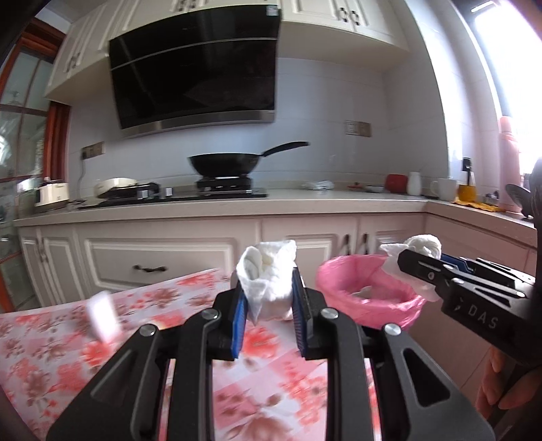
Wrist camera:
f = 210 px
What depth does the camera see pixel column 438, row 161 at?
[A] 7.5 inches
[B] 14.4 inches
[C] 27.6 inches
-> C
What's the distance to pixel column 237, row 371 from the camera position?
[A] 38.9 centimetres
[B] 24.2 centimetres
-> B
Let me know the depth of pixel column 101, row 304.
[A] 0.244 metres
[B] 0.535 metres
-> A
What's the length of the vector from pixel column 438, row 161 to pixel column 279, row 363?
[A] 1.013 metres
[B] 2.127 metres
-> A
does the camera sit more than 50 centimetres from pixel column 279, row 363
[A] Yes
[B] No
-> B
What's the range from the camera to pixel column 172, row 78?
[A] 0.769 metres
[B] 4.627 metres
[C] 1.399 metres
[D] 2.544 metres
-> A
